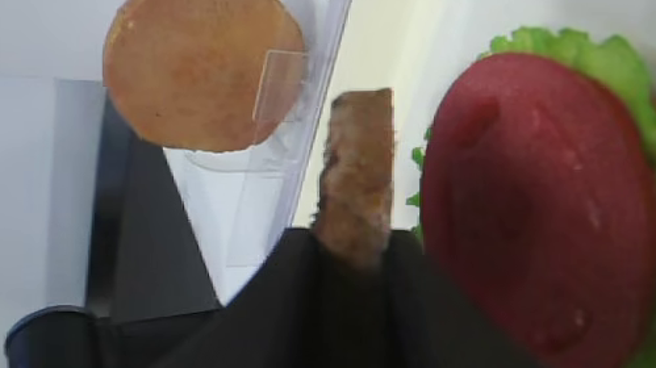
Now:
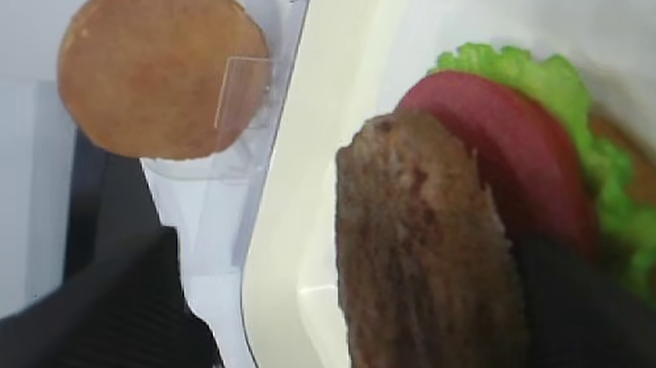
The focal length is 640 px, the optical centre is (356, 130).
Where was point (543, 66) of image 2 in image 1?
[602, 47]
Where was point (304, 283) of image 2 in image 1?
hidden
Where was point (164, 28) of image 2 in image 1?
[206, 21]
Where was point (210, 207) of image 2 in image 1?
[245, 198]
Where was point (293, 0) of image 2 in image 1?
out of view
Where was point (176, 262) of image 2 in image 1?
on the gripper
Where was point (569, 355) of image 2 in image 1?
on the gripper
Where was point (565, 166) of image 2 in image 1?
[629, 140]
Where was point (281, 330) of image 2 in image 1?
hidden
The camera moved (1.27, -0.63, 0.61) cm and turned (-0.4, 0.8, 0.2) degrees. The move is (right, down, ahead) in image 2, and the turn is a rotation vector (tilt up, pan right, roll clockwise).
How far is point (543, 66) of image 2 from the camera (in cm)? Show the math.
In image 1: (602, 47)
Lens distortion: small
Without the rotation = (602, 47) rotated by (0.4, -0.8, -0.2) degrees = (592, 42)
Shift in x = 592 - 543 = 49 px
Pixels from centre = 592 - 356 = 236 px
Depth = (focal length * move right - pixels from centre * move ahead) / shift = (640 * 1.27 - 236 * 0.61) / 49 = (812.8 - 143.96) / 49 = 668.84 / 49 = 13.6 cm
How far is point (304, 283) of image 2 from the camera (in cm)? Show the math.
In image 1: hidden, so can't triangulate
Estimated depth: about 29.7 cm
